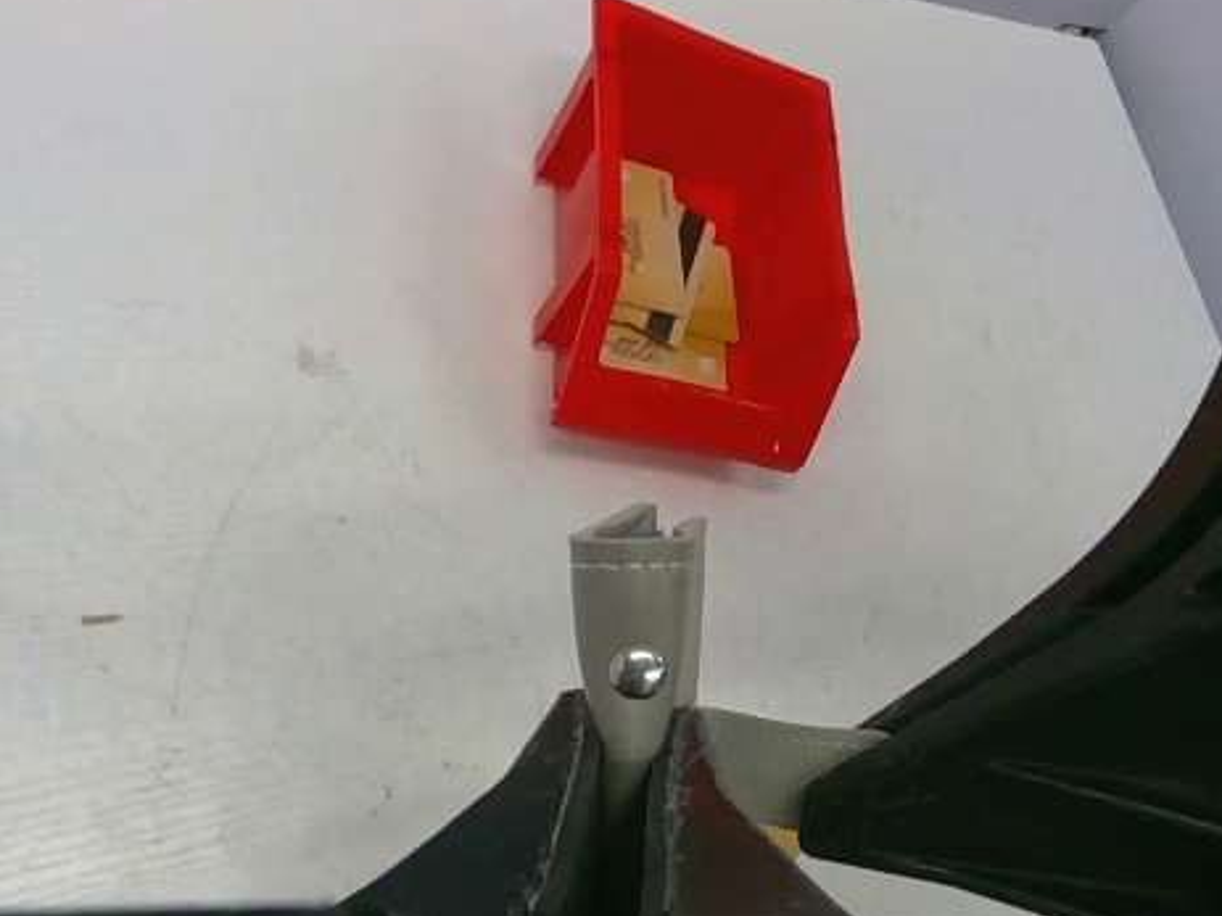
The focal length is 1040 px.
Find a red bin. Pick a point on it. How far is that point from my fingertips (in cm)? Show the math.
Where the fingertips would meet: at (632, 725), depth ≈ 14.9 cm
Red bin: at (669, 98), depth ≈ 47.4 cm
Ahead = object depth - fingertip depth = 47.4 - 14.9 = 32.5 cm
Right of the fingertips ≈ 0.6 cm
Down from the fingertips ≈ -25.0 cm
Distance = √(ahead² + right² + down²) = √(32.5² + 0.6² + (-25.0)²) = 41.0 cm
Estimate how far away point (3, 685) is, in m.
0.329
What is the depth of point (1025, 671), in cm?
17.5
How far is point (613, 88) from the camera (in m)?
0.419
